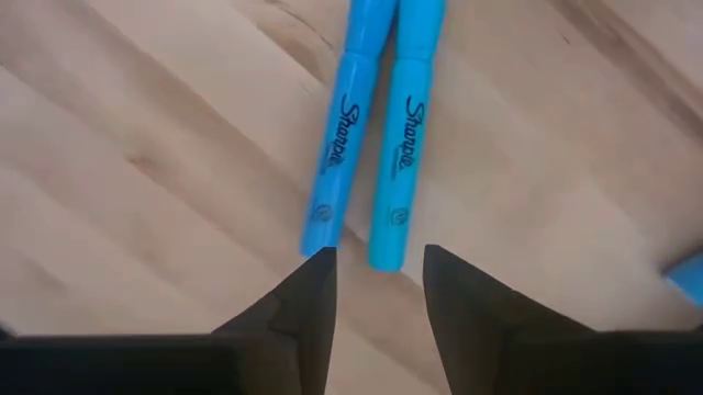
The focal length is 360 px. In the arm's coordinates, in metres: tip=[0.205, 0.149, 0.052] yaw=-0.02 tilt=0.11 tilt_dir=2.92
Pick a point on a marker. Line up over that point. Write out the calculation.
Marker: pixel (403, 110)
Spot straight below the gripper: (385, 204)
Offset right in the image: about 0.006 m
Offset up in the image: about 0.040 m
Image right, in the arm's axes = (cos(yaw), sin(yaw)) = (cos(-0.02), sin(-0.02)) = (1.000, -0.020)
Image up, in the arm's axes = (-sin(yaw), cos(yaw)) = (0.020, 1.000)
Move = offset right * image right + offset up * image up = 0.006 * (1.000, -0.020) + 0.040 * (0.020, 1.000) = (0.007, 0.040) m
Target = tip + move = (0.205, 0.149) + (0.007, 0.040) = (0.212, 0.189) m
Length of the move = sqrt(0.007^2 + 0.040^2) = 0.041 m
Lined up before moving (within 0.02 m)? 0.041 >= 0.02, so no
